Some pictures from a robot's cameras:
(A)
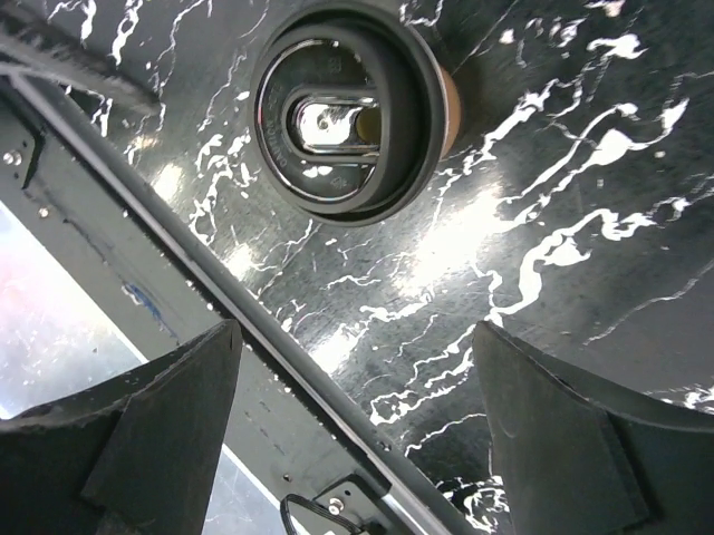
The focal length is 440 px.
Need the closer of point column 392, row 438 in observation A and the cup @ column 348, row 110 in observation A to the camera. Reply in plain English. I'd say the cup @ column 348, row 110 in observation A.
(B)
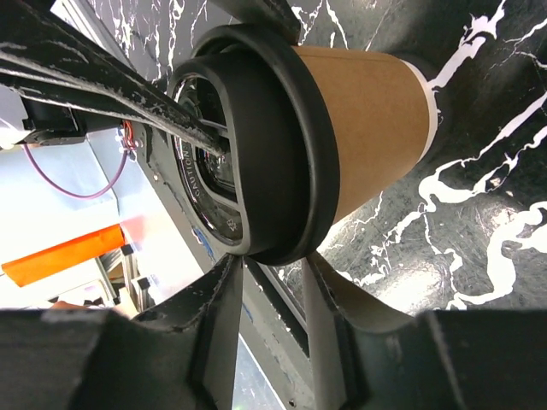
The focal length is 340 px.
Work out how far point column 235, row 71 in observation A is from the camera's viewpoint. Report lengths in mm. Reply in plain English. I'd say 300 millimetres.
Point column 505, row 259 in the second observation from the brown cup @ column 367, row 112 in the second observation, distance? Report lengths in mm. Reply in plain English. Around 100 millimetres.
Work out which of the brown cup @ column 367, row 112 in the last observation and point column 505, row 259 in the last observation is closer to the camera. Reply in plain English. Looks like the brown cup @ column 367, row 112 in the last observation.
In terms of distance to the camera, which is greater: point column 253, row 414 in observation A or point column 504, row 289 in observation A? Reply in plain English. Looks like point column 253, row 414 in observation A.
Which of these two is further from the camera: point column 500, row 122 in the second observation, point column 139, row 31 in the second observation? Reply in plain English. Point column 139, row 31 in the second observation is deeper.
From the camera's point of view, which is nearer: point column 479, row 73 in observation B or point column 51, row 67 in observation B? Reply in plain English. It looks like point column 51, row 67 in observation B is nearer.
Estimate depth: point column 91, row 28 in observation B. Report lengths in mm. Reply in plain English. Somewhere near 538 millimetres.
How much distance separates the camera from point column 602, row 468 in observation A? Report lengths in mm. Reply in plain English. Close to 70 millimetres.
